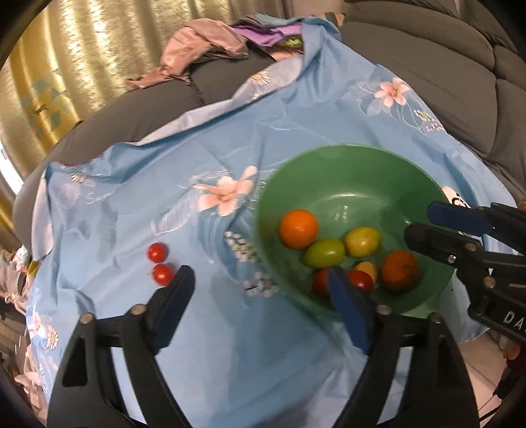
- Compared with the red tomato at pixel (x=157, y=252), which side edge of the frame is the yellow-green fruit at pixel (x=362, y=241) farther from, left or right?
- Left.
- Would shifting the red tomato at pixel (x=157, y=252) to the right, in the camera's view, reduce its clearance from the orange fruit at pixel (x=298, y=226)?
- Yes.
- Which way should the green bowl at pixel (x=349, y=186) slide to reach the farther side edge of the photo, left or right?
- Left.
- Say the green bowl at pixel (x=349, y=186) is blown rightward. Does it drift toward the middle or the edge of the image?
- The edge.
